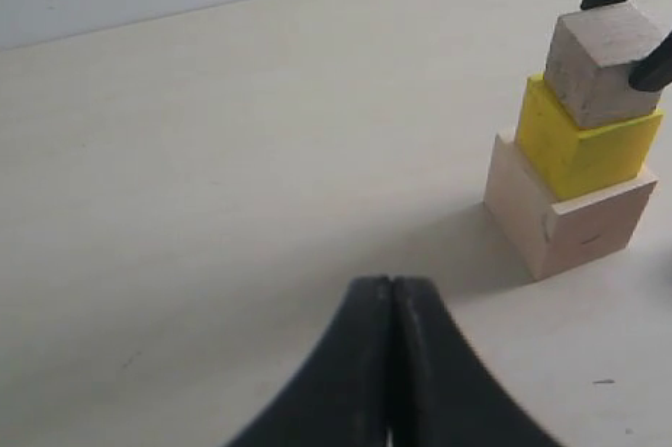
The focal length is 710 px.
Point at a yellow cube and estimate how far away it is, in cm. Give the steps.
Pixel: (578, 161)
Edge pixels: (517, 126), (642, 164)
Span in pixels = √((642 − 517)² + (164 − 126)²) = 131 px
Actual span ≈ 8.2 cm
Distance = focal length × actual span / span in pixels = 710 × 8.2 / 131 = 44.4 cm
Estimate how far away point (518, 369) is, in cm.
46.4
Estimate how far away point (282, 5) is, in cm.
72.4
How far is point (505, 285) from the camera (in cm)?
50.7
